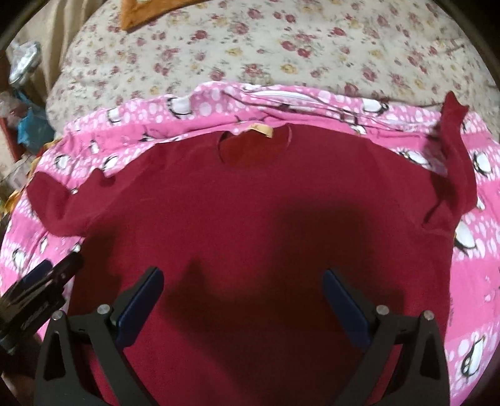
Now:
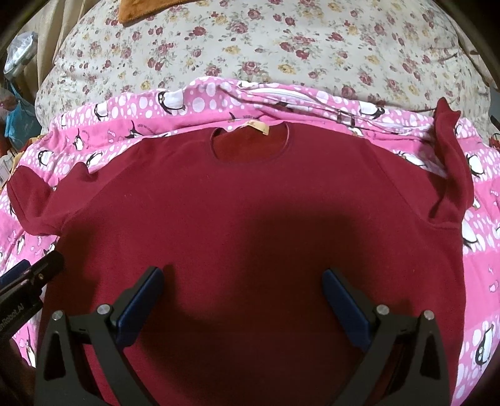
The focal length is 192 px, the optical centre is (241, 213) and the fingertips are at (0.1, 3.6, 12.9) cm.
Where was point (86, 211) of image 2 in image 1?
[107, 214]
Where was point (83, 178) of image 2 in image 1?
[101, 183]
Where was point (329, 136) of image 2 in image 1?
[330, 137]
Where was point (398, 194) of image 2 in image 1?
[394, 196]
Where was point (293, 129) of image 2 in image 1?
[295, 130]
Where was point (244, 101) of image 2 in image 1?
[248, 103]
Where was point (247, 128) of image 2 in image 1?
[250, 132]
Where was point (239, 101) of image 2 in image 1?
[243, 104]
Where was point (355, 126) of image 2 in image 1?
[359, 124]
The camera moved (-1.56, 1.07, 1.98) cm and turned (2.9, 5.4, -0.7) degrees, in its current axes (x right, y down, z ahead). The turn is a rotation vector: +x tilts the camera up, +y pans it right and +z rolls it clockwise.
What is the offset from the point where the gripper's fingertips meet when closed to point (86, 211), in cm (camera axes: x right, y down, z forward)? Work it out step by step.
Match in image 1: (107, 214)
Lens distortion: too large to triangulate
Estimated depth ~ 15.6 cm
Right of the camera ~ -16.6 cm
Down from the camera ~ -0.2 cm
Offset = (right, down, depth) - fingertips = (-16.6, -0.2, 15.6) - (0.1, 3.6, 12.9) = (-16.7, -3.8, 2.7) cm
Between the fingers? no
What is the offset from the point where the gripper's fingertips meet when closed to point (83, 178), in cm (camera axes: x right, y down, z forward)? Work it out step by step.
Match in image 1: (101, 183)
Lens distortion: too large to triangulate
Estimated depth ~ 19.1 cm
Right of the camera ~ -21.4 cm
Down from the camera ~ -4.7 cm
Offset = (right, down, depth) - fingertips = (-21.4, -4.7, 19.1) - (0.1, 3.6, 12.9) = (-21.5, -8.3, 6.2) cm
Between the fingers? no
